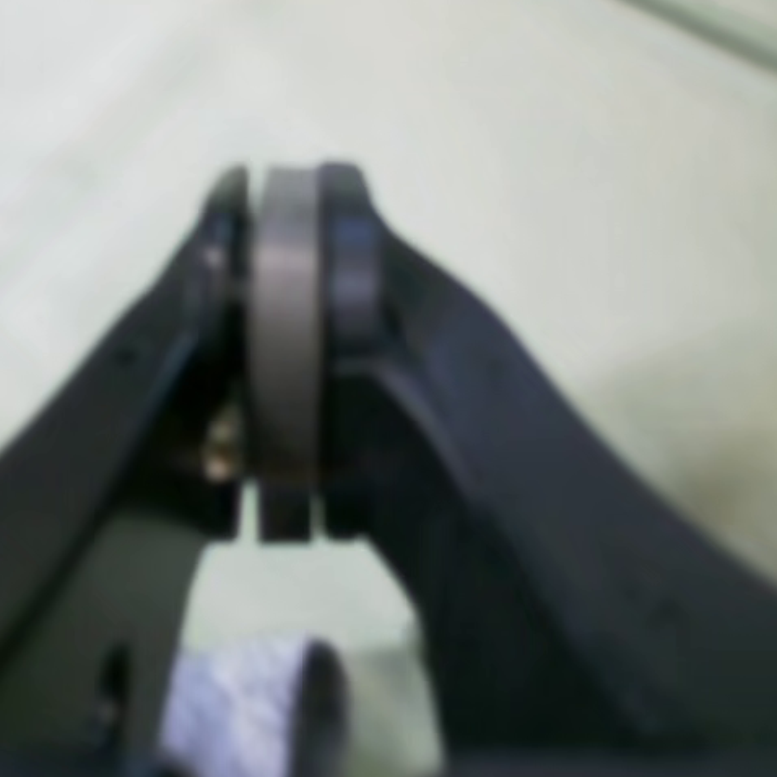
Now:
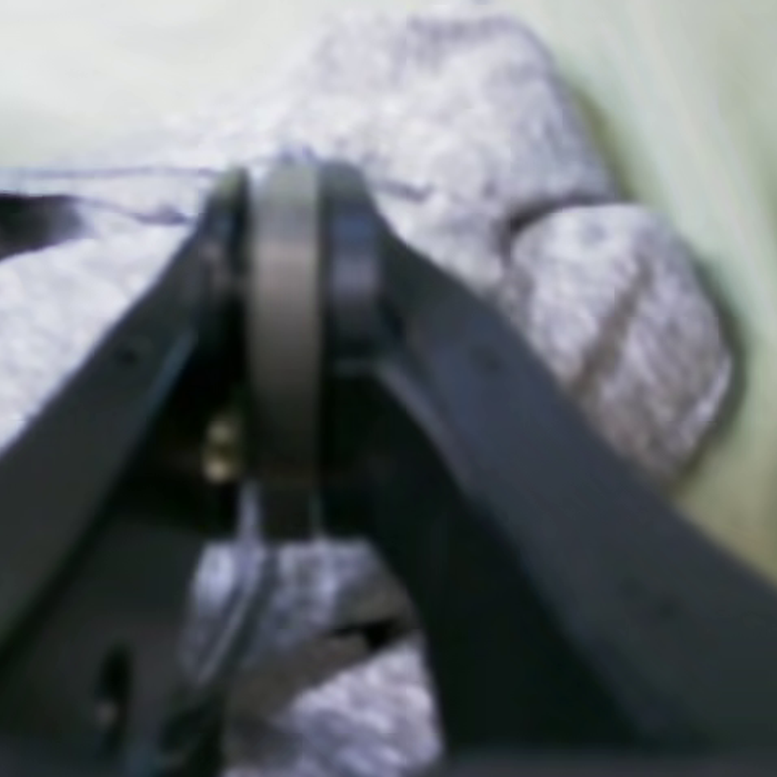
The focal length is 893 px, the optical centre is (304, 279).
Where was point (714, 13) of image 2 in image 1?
[653, 234]
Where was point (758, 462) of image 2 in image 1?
out of view
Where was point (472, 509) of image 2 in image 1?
on the gripper
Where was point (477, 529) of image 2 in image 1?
on the gripper
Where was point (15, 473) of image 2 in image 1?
on the gripper
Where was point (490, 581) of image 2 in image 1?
on the gripper
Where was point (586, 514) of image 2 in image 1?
on the gripper
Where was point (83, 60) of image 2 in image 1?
out of view
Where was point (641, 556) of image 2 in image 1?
on the gripper
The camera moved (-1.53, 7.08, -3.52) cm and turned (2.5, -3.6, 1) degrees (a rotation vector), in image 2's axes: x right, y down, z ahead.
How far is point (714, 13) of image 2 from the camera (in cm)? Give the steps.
Same point in image 1: (653, 234)
Lens distortion: small
Without the rotation = (653, 234) rotated by (-2.5, 3.6, -1) degrees = (718, 266)
Disparity in y = 266 − 13 = 253 px
Pixels from centre = 266 − 279 = -13 px
Depth = (focal length × move down − pixels from centre × move ahead) ÷ disparity = (893 × 7.08 − (-13) × (-3.52)) ÷ 253 = (6322.44 − 45.76) ÷ 253 = 6276.68 ÷ 253 = 24.8 cm
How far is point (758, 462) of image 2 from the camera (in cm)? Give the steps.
Same point in image 1: out of view, so can't triangulate
Estimated depth ≈ 19.3 cm
